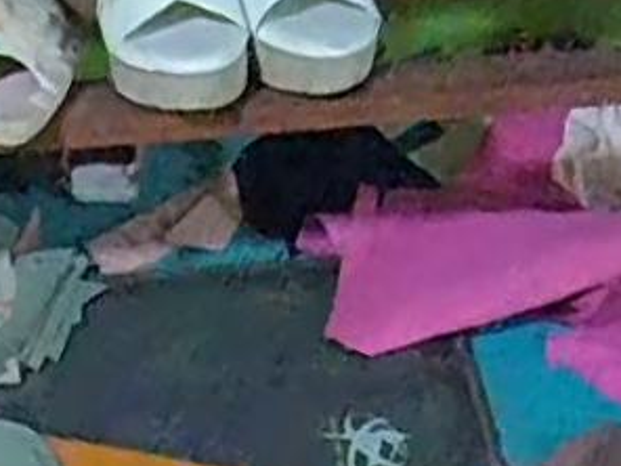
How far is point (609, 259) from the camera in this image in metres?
0.94

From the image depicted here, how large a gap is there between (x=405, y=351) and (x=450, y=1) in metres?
0.28

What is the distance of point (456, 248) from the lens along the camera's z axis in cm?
98.2

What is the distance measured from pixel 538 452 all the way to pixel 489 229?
19.1 centimetres

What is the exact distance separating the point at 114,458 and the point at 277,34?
280 millimetres

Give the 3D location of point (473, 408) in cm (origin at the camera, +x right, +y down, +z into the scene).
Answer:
(11.6, 12.6, 91.7)

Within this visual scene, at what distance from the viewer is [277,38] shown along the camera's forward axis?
77.7 centimetres

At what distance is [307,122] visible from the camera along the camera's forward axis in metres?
0.77

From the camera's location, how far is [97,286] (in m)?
1.02

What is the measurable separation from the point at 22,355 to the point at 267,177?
0.29 metres

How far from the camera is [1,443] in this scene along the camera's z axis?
76.3 centimetres

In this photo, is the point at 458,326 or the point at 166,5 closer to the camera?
the point at 166,5

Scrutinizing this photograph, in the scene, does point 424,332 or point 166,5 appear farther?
point 424,332

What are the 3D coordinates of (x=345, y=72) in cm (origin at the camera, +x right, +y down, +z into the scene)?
(2.1, -9.8, 77.2)

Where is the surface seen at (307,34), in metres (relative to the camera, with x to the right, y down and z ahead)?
(-0.002, -0.122, 0.778)

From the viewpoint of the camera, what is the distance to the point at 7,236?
3.347 feet

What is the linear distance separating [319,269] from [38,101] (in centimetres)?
35.1

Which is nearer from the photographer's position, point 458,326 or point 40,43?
point 40,43

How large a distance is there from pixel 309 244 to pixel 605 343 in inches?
9.93

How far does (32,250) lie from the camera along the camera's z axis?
1025 millimetres

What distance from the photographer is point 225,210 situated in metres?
1.15
